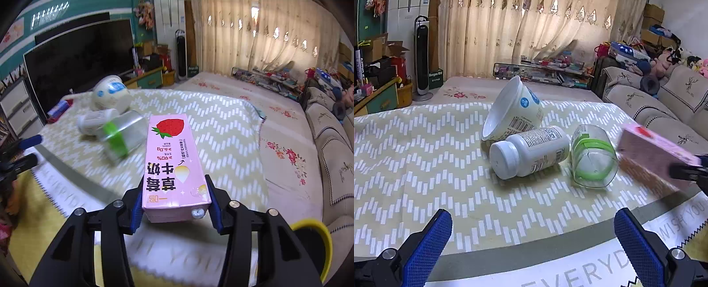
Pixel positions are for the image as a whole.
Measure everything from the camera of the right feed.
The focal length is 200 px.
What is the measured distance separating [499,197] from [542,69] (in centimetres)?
241.5

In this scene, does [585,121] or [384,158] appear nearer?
[384,158]

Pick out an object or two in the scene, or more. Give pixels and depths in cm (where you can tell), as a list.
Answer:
- white paper bowl (513, 115): 21.8 cm
- worktop (402, 170): 19.0 cm
- white pill bottle (529, 154): 19.4 cm
- green band (594, 143)

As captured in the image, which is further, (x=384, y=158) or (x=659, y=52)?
(x=659, y=52)

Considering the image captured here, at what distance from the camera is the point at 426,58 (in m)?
1.833

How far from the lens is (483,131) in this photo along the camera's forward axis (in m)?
0.265

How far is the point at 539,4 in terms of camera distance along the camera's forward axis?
2.164 m

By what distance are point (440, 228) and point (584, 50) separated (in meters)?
2.904

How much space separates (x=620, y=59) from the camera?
203.6cm

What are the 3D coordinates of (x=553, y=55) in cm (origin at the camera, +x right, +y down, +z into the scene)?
(30.2, -121.1, 254.5)

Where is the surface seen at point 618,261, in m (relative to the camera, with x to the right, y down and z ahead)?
(0.080, 0.105, 0.145)

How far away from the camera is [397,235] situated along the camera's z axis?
0.131m

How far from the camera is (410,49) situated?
5.628 feet

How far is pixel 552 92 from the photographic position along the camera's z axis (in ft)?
7.021

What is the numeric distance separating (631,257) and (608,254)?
0.287ft

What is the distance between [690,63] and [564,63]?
1.618m

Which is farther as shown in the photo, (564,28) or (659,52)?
(564,28)

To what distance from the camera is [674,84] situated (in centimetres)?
169.2
